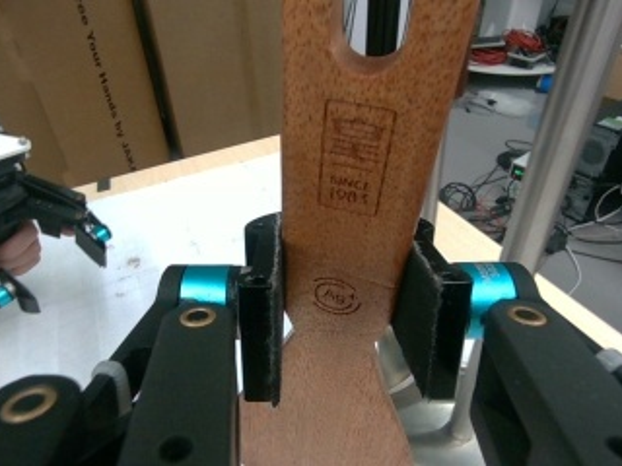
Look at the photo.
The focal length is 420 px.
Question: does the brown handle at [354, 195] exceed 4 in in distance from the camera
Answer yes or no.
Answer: No

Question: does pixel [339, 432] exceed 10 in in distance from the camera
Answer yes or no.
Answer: No

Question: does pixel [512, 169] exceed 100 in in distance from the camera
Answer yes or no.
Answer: No

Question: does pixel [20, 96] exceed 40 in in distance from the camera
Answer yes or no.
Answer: Yes

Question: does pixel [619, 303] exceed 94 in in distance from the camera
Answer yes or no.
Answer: No

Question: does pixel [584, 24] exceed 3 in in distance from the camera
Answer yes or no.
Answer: Yes

